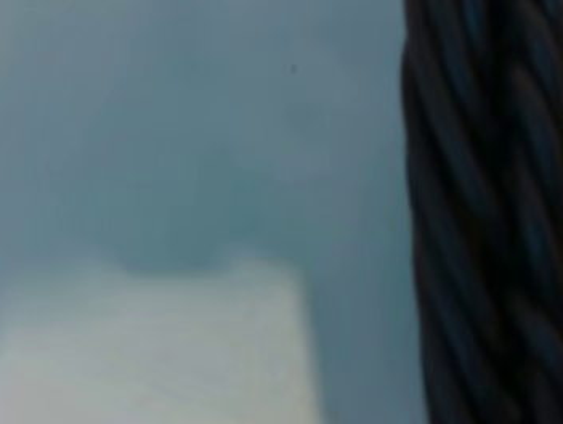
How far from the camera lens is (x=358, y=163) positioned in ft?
0.64

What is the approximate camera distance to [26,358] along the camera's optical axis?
7.41 inches

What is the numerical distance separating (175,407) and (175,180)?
5.2cm

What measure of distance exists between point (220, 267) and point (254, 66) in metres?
0.05

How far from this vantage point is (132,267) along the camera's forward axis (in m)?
0.19

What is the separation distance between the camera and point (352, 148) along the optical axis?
0.20 meters

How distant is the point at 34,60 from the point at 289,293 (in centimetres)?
8.0

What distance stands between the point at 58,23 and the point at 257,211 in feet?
0.21

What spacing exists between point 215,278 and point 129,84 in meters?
0.05

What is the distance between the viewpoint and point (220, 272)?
192mm

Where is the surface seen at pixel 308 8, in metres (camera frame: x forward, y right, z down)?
(0.194, 0.006, -0.047)

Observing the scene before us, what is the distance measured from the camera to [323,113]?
19.5 centimetres

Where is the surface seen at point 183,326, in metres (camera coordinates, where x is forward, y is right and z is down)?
(0.191, -0.023, 0.027)

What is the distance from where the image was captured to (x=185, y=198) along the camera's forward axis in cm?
19.2

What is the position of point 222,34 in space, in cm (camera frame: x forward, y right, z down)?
(19.3, -1.4, -4.1)

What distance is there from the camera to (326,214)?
0.638 ft

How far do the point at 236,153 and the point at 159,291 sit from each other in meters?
0.04

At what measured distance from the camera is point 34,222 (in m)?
0.19
